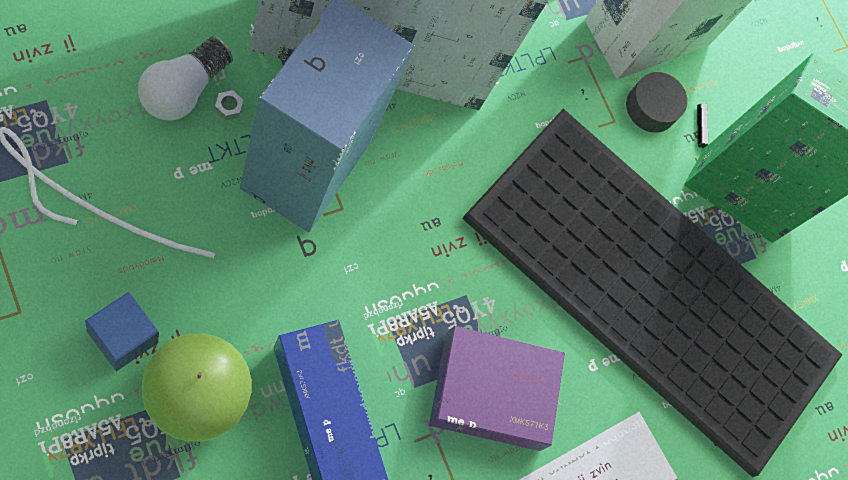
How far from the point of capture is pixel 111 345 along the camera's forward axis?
32.11 inches

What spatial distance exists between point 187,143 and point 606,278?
34.0 cm

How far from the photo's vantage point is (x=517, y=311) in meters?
0.927

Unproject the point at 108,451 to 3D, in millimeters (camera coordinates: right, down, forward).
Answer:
(-218, 146, 828)

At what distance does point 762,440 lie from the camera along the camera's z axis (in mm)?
920

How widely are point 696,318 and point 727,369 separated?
0.046m

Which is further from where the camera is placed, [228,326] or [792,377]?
[792,377]

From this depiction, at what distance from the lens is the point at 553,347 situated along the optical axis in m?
0.924

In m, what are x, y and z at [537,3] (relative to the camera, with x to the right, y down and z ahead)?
(0.077, -0.161, 0.813)

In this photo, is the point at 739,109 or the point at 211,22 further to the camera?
the point at 739,109

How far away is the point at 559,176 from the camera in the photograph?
95.3 cm

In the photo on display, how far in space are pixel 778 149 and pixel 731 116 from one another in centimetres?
14.4

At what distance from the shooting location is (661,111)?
987 millimetres

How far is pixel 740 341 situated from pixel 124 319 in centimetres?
47.2

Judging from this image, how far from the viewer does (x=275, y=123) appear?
77.6cm

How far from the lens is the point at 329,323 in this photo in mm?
850
